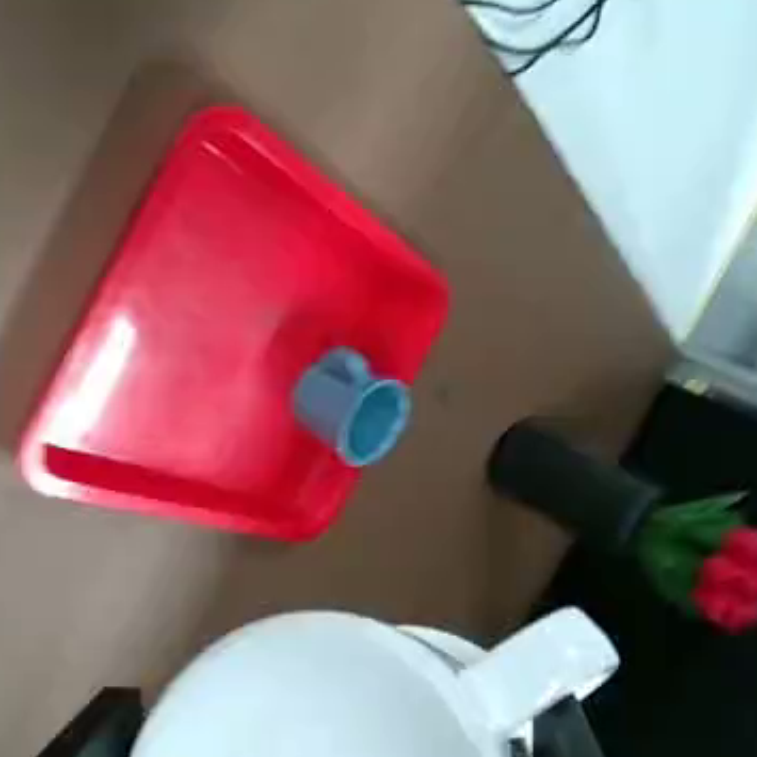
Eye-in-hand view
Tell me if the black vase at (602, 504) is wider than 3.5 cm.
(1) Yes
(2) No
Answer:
1
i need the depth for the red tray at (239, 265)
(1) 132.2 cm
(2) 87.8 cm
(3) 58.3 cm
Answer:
3
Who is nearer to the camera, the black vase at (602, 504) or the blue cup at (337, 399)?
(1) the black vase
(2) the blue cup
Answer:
2
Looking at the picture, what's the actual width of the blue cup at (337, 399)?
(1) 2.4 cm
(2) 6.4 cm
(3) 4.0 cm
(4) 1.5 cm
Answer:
2
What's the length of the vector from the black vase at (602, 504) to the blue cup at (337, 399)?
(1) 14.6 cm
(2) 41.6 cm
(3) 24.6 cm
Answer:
2
